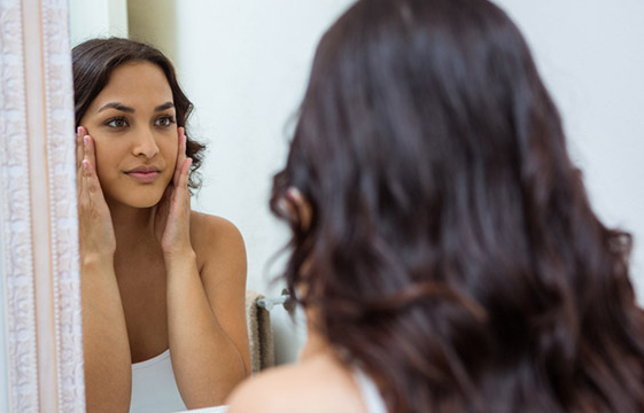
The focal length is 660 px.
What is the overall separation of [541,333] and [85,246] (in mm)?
612

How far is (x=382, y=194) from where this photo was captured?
0.50 m

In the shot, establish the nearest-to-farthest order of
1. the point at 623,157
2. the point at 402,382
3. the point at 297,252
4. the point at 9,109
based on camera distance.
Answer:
the point at 402,382
the point at 297,252
the point at 9,109
the point at 623,157

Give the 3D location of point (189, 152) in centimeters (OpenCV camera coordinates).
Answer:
(-19, -8, 94)

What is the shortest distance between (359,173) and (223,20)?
0.54 m

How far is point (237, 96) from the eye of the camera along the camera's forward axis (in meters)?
0.96

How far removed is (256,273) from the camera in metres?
0.97

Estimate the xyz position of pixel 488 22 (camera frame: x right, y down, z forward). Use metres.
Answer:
(0.13, -0.14, 0.51)

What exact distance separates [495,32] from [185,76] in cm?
53

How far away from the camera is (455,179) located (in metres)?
0.49

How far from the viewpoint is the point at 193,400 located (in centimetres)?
94

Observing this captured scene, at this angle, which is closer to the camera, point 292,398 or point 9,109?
point 292,398

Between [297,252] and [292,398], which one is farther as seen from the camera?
[297,252]

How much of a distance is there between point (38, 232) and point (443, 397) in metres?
0.60

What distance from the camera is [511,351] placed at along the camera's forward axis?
501 mm

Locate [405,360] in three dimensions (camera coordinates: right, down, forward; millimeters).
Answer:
(59, 108, 464)

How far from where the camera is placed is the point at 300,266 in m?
0.60

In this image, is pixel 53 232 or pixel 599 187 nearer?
pixel 53 232

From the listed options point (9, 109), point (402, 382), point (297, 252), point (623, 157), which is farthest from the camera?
point (623, 157)

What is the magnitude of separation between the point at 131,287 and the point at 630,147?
82 centimetres

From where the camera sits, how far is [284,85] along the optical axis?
985 millimetres

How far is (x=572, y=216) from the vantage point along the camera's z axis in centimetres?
52

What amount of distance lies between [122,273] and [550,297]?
1.98 feet
